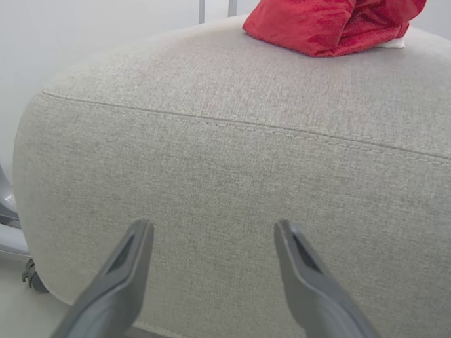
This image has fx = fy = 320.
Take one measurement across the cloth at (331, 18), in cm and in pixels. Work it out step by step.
Physical size ≈ 15.2 cm
Edge pixels: (247, 18), (411, 18)
Apparent size = 411 - 247 = 164 px
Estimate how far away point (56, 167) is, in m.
0.256
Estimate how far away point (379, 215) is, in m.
0.196
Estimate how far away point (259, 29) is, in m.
0.309
